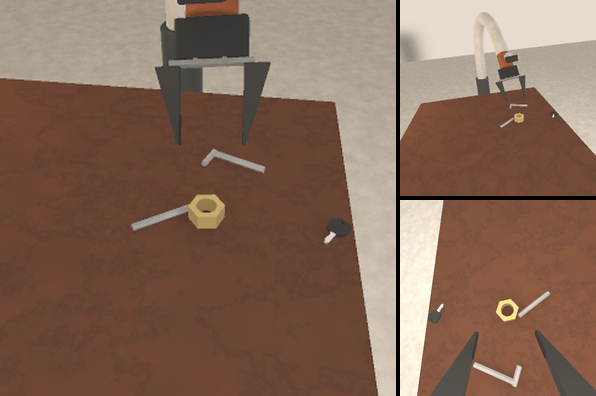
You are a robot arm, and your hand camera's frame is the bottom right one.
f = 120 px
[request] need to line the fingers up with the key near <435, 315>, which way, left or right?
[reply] Left
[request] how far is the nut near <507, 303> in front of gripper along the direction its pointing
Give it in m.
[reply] 0.083 meters
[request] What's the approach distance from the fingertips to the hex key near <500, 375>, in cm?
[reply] 1.0 centimeters
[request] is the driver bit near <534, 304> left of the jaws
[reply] No
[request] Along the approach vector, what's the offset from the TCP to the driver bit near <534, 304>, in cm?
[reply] 8.4 centimeters
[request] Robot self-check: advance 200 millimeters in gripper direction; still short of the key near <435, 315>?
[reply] No
